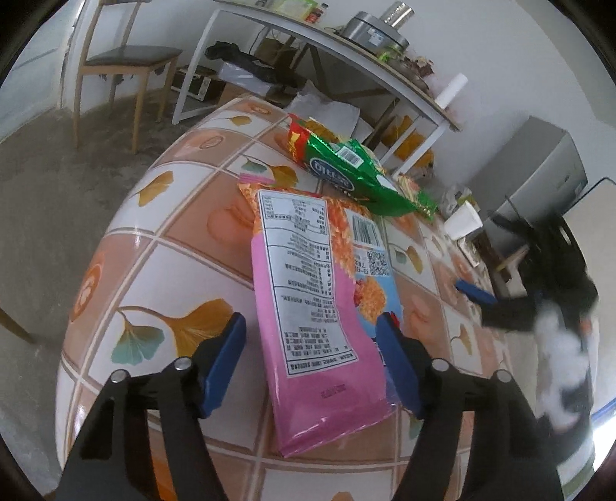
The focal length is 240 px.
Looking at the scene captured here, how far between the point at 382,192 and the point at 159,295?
221 millimetres

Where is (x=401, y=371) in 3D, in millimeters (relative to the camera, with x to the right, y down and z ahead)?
(36, 43, 80)

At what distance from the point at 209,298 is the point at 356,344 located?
0.097 m

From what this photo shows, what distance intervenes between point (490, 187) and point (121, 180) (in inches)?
94.54

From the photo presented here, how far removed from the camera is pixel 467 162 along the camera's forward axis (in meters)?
1.680

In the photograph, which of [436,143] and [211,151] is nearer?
[211,151]

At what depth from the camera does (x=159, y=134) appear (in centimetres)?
91.2

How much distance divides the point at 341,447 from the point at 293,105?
130.3 cm

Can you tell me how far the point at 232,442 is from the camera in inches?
3.51

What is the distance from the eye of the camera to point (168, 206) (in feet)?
0.510

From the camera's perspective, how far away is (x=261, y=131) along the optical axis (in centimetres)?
30.1

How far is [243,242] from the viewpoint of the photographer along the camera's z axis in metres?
0.172

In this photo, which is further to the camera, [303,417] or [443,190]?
[443,190]

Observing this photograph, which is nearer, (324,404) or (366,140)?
(324,404)

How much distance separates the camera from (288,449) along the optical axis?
0.086 m

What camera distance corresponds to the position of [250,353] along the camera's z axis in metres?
0.125

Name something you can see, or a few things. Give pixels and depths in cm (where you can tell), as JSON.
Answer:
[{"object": "green snack bag", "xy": [346, 173], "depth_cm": 23.4}, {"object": "white shelf table", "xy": [327, 50]}, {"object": "wooden chair", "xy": [123, 62]}, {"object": "tiled table", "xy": [161, 269], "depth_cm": 12.5}, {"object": "white paper cup", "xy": [464, 223], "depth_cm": 46.0}, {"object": "grey floor", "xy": [50, 185]}]

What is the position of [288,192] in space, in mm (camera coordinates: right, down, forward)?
(-15, -52, 178)
